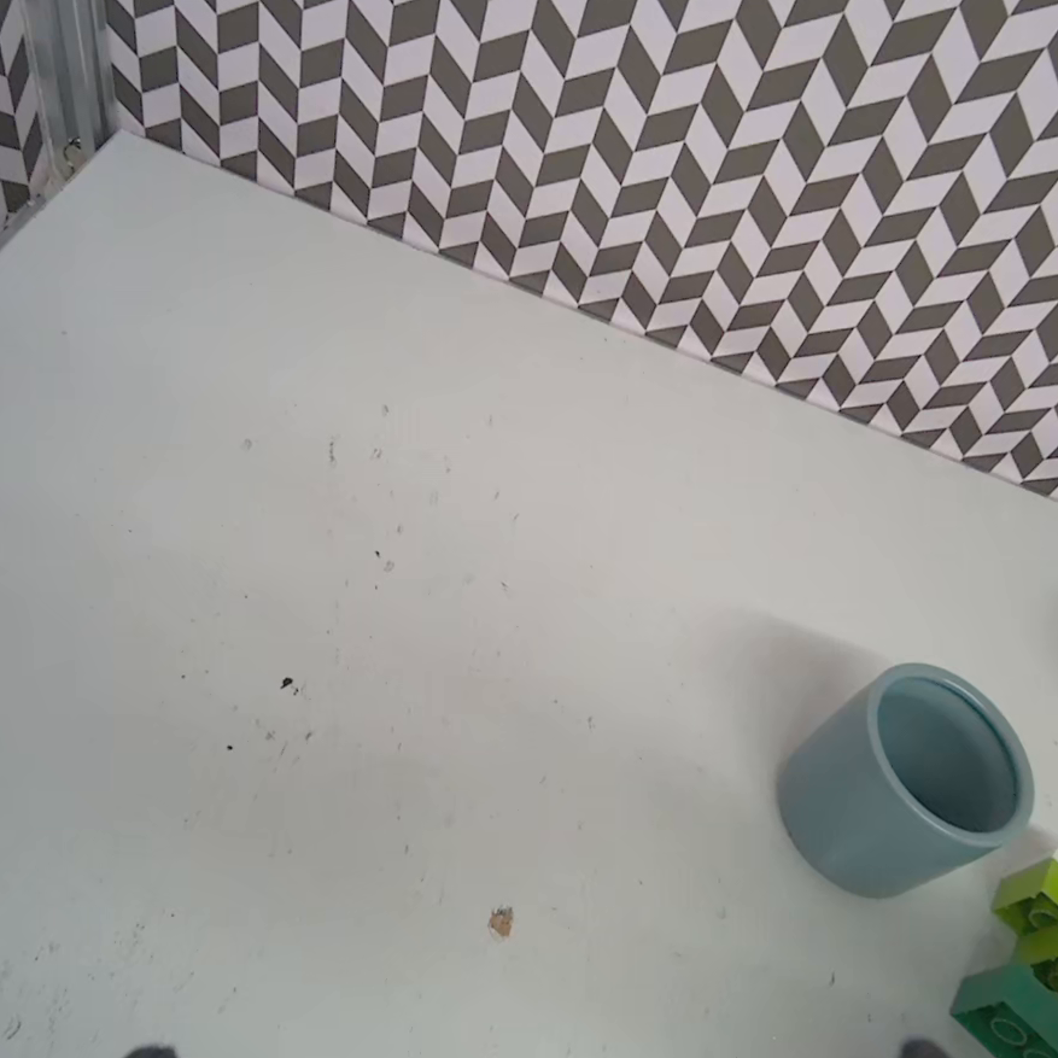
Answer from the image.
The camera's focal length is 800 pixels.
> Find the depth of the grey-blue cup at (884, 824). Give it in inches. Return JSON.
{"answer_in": 12.6}
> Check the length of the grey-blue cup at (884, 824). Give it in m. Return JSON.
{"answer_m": 0.100}
